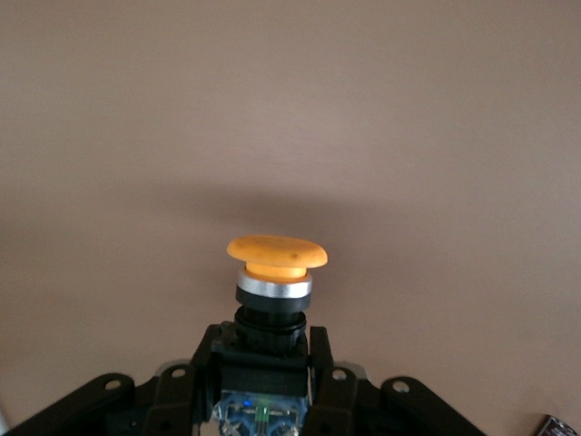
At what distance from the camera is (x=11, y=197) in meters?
0.35

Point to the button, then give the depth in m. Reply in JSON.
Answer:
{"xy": [275, 260], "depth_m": 0.139}

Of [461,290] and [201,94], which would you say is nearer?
[201,94]

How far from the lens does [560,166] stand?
0.35m

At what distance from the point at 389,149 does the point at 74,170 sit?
31.4 centimetres

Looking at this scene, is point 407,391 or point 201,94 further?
point 201,94

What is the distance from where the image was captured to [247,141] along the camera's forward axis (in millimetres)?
344

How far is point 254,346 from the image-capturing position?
0.14 m

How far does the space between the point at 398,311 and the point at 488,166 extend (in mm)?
174

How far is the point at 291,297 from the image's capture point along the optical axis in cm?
13.9

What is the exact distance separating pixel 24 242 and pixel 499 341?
517 millimetres

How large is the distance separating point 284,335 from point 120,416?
59 mm

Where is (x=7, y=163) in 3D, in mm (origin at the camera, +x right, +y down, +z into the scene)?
(-284, -55, 347)

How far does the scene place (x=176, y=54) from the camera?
1.083 feet

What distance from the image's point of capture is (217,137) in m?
0.34

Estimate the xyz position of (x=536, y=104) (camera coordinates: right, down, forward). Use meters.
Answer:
(0.237, -0.112, 0.338)

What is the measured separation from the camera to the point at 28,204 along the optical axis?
0.35 meters

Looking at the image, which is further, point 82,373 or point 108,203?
point 82,373
